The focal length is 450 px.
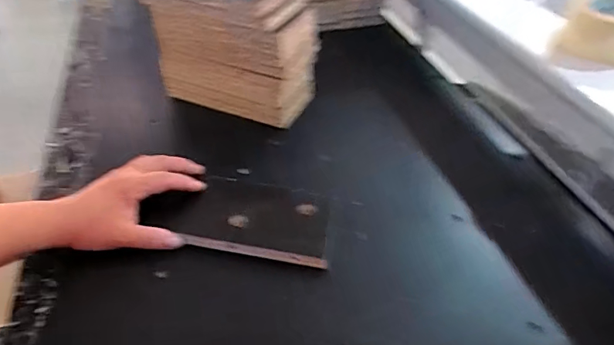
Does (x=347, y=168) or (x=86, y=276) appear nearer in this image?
(x=86, y=276)

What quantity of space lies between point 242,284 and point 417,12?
0.649 metres

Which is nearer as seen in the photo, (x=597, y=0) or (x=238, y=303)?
(x=238, y=303)

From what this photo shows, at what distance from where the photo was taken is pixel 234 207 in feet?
1.585

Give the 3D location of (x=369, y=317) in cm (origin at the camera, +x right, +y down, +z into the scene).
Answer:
(5.5, 13.2, 41.3)

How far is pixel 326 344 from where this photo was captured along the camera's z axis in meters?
0.386

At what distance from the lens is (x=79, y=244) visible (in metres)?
0.421

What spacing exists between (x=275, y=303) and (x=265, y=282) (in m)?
0.026

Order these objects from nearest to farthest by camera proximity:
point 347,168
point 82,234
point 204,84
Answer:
point 82,234 < point 347,168 < point 204,84

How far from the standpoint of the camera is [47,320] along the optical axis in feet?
1.262

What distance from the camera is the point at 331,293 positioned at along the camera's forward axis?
43.0 cm

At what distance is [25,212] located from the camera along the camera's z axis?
38.8 cm

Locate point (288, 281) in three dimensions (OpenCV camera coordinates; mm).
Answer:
(-19, 106, 435)

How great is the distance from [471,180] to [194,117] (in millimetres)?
388

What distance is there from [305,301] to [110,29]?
2.438 feet

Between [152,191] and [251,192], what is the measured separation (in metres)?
0.111

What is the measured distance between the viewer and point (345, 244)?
0.475 metres

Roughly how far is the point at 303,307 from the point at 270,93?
29.6 centimetres

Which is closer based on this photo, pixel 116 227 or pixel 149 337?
pixel 149 337

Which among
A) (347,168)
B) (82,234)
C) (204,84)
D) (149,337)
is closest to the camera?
(149,337)

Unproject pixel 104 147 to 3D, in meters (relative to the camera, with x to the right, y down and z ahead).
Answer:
(-0.286, -0.035, 0.604)

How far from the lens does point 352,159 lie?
1.844ft

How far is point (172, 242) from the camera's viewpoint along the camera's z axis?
447mm
